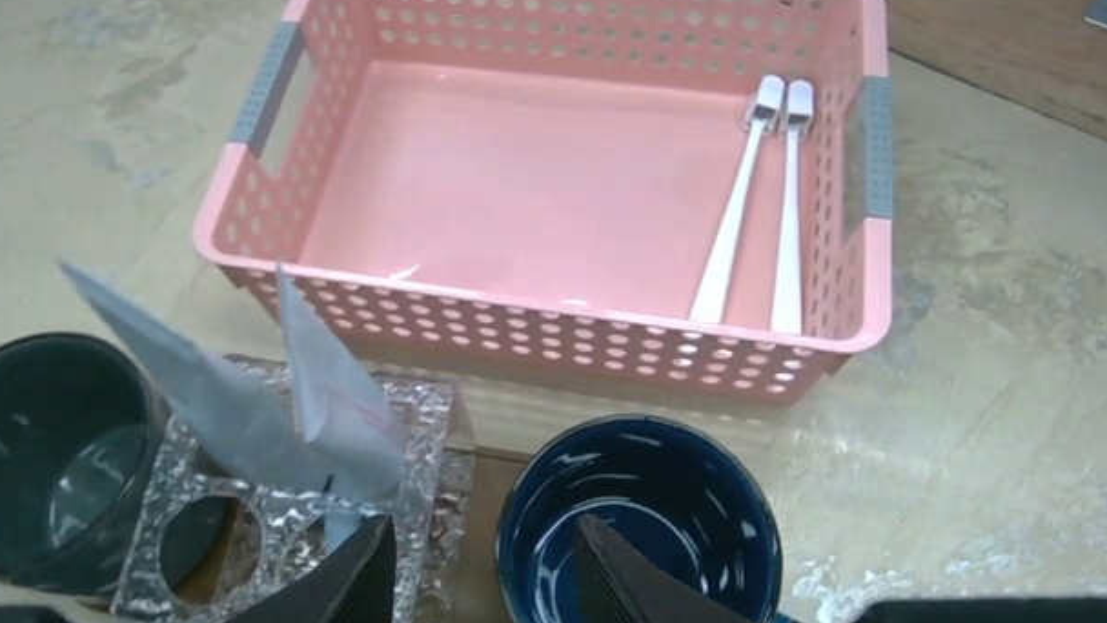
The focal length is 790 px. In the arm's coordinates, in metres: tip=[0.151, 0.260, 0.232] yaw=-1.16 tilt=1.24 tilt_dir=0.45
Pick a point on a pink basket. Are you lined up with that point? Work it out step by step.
Pink basket: at (532, 341)
Spot straight below the gripper: (526, 621)
Offset right in the image ≈ 0.002 m
Offset up in the image ≈ 0.133 m
Image right, in the arm's axes = (cos(yaw), sin(yaw)) = (cos(-1.16), sin(-1.16)) = (0.399, -0.917)
Image up, in the arm's axes = (-sin(yaw), cos(yaw)) = (0.917, 0.399)
Move = offset right · image right + offset up · image up = 0.002 · (0.399, -0.917) + 0.133 · (0.917, 0.399) = (0.123, 0.051) m
Goal = tip + move = (0.151, 0.260) + (0.123, 0.051) = (0.274, 0.311) m
Distance to move = √(0.123² + 0.051²) = 0.133 m
Lined up (within 0.02 m)? 0.133 ≥ 0.02, so no
